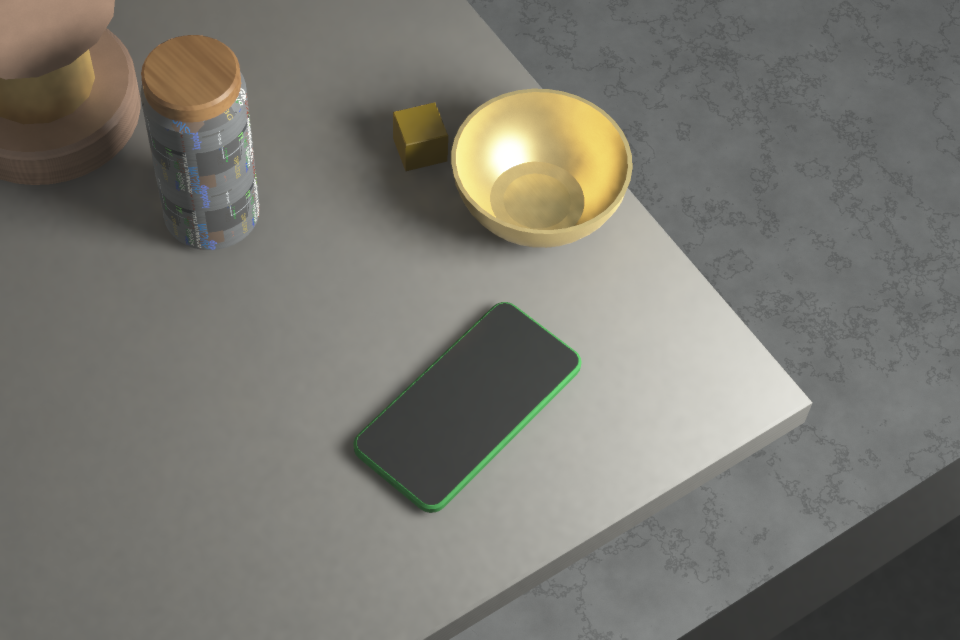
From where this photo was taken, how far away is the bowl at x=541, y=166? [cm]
121.2 cm
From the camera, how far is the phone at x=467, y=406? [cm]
110.6 cm
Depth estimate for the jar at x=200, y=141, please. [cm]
106.6 cm
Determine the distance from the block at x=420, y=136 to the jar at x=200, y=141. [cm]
17.9 cm
